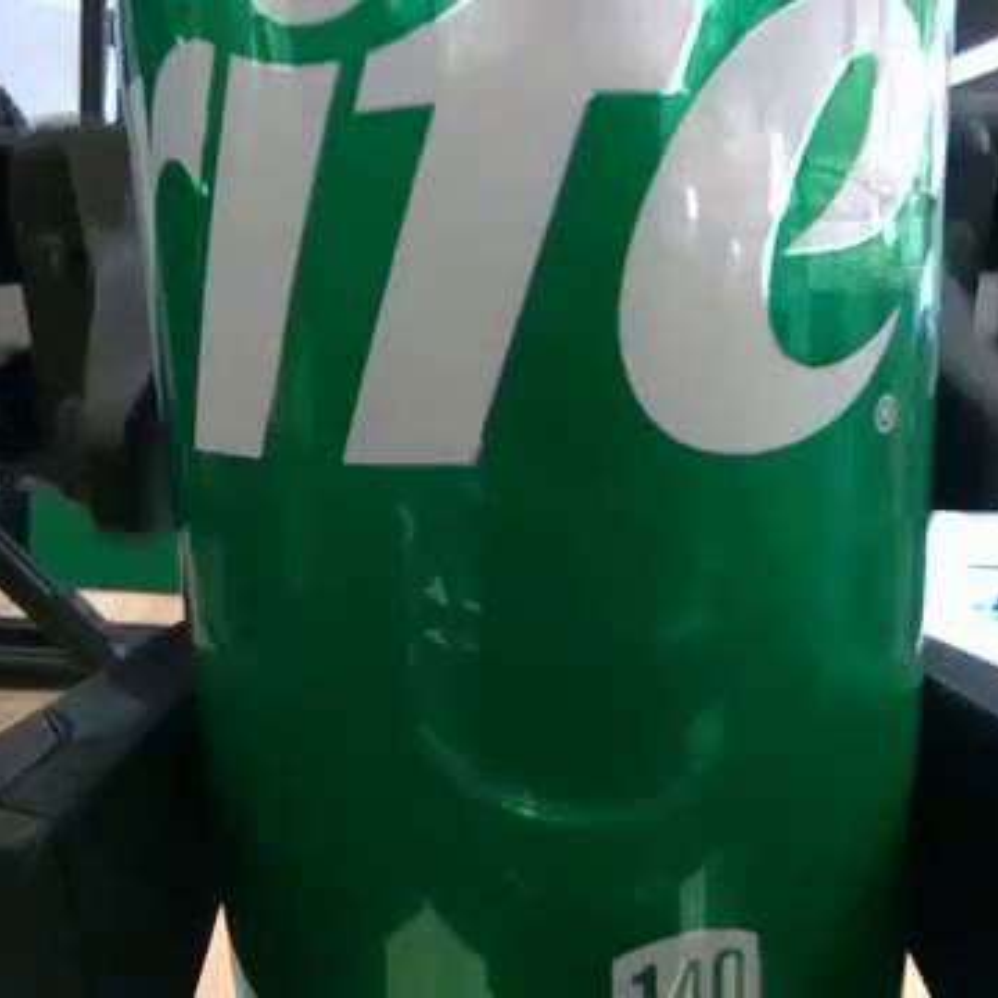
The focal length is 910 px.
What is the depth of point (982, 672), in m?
0.083
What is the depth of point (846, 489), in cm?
6.5
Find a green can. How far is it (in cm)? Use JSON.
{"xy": [544, 223], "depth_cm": 5.8}
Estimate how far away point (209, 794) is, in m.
0.080
